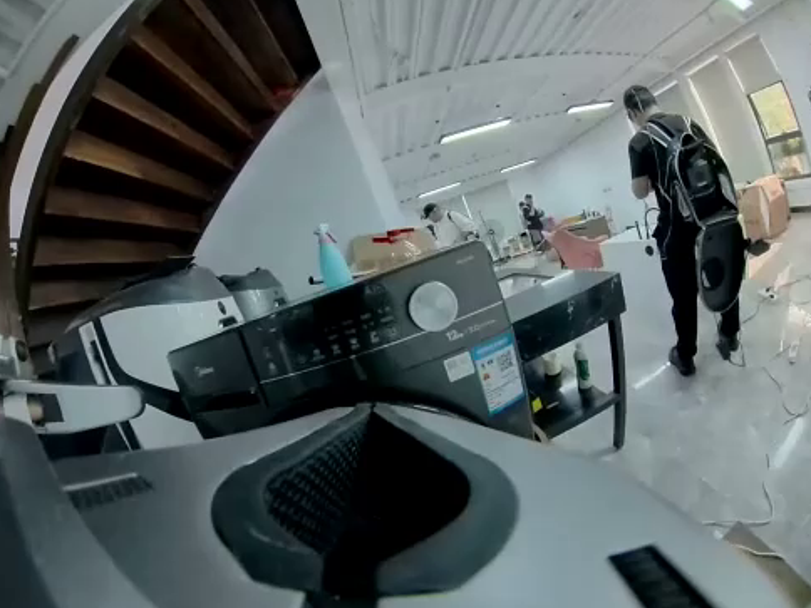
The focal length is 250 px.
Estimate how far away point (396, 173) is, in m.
4.80
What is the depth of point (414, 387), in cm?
33.6
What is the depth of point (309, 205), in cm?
180.8
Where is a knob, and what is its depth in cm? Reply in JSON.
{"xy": [431, 302], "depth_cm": 31.9}
